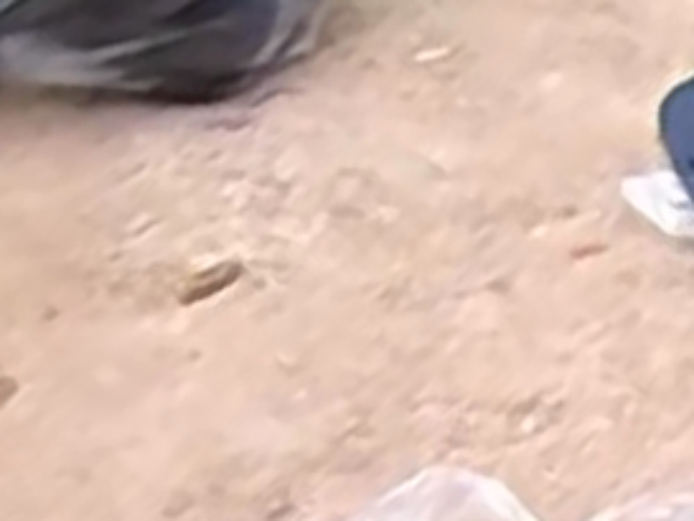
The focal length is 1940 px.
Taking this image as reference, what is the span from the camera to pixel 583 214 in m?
1.480

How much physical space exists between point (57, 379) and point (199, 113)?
322 mm

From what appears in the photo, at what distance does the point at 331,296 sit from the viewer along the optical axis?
56.71 inches

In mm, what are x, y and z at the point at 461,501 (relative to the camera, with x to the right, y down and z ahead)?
(71, 149, 1199)

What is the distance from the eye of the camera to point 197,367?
4.543ft

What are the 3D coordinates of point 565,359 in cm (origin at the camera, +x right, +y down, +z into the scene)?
(15.3, 7.0, 135.4)

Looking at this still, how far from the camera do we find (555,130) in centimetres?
158.0

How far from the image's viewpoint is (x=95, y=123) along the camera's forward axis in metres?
1.628

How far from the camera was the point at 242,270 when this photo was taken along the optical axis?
1.466m

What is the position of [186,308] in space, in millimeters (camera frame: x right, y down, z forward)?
(-117, 35, 1443)

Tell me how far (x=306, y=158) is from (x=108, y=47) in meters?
0.203

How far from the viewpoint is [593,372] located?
4.401 ft

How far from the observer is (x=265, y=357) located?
138.5 cm

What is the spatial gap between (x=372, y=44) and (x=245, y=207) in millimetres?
236

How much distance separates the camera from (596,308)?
1.393 metres
